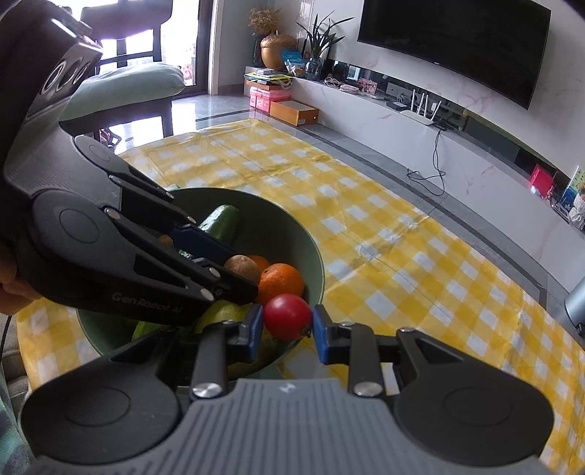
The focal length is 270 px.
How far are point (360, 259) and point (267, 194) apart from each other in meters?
0.169

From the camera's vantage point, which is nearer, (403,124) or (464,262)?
(464,262)

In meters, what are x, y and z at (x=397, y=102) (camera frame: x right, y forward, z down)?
(0.731, 1.546, -0.955)

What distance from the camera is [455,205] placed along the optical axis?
4.244 ft

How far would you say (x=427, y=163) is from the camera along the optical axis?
1.392 metres

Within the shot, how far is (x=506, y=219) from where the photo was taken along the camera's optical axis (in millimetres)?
1141

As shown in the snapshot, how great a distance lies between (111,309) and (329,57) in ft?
7.592

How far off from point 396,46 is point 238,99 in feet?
4.792

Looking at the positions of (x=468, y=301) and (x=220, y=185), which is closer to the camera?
(x=468, y=301)

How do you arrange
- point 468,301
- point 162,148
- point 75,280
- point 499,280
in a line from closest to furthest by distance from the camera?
1. point 75,280
2. point 468,301
3. point 499,280
4. point 162,148

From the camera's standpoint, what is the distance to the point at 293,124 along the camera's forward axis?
1.771 meters

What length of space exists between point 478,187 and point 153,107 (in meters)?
1.548

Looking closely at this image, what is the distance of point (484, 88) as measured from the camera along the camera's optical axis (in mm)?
1093

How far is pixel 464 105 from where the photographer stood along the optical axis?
4.105 feet

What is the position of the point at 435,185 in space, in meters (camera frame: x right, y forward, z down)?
(0.856, 1.410, -0.351)

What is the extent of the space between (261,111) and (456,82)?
144.4cm

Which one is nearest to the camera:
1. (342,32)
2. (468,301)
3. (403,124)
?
(468,301)

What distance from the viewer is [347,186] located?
45.1cm

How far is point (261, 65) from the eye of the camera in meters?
2.036

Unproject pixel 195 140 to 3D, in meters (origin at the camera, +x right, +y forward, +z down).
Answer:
(-0.196, 0.526, -0.222)

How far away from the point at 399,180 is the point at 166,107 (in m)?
1.192

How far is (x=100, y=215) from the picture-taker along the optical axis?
0.313ft

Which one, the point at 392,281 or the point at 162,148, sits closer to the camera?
the point at 392,281
